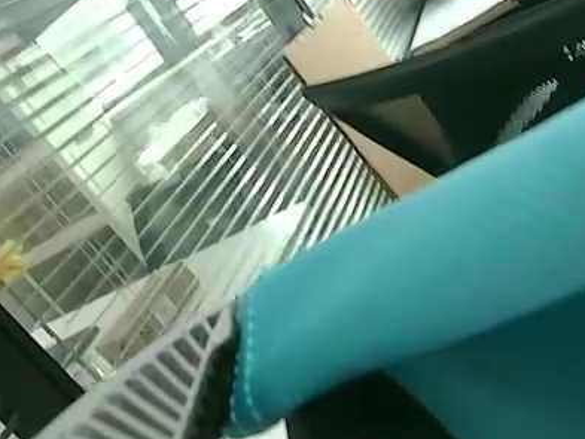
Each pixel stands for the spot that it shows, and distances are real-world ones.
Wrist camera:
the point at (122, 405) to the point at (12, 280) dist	75 cm.
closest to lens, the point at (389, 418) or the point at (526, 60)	The point at (389, 418).
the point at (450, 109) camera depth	67 cm.
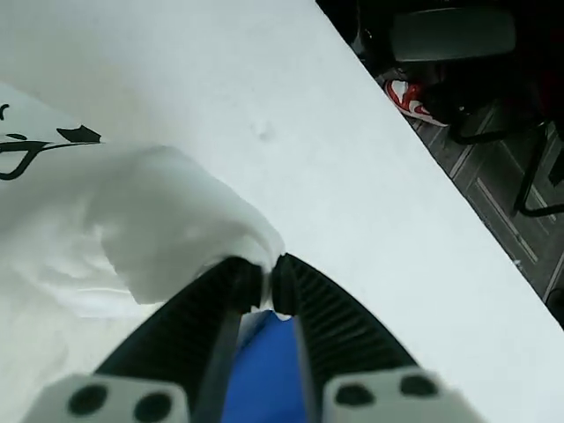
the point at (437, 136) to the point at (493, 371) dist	112 cm.
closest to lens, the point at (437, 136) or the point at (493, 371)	The point at (493, 371).
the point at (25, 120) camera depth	27 cm.
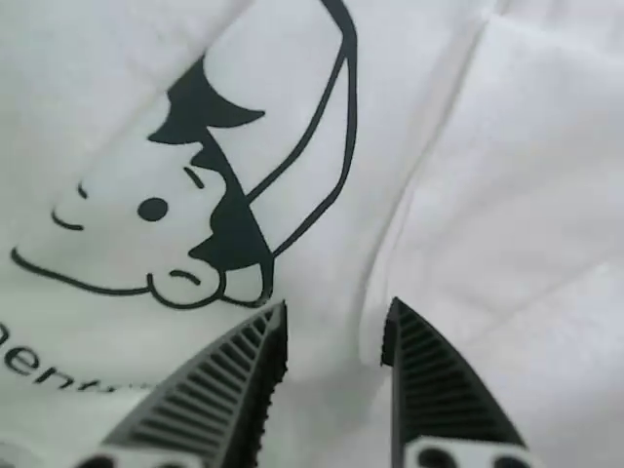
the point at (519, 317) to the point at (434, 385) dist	9 cm.
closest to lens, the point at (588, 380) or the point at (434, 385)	The point at (434, 385).
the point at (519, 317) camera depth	17 cm.
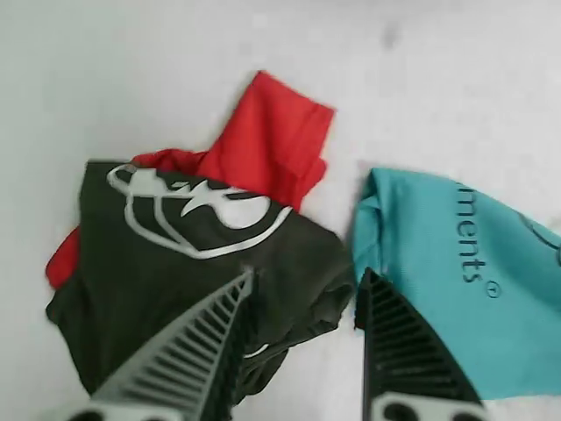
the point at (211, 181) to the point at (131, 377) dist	22 cm.
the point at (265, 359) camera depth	28 cm.
